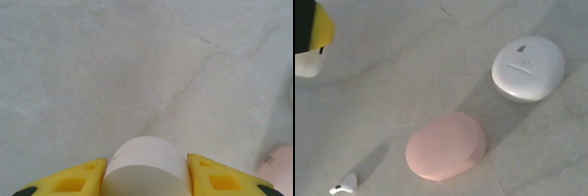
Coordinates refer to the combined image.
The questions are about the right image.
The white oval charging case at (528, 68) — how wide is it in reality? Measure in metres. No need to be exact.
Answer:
0.05 m.
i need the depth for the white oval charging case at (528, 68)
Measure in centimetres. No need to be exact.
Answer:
23 cm.
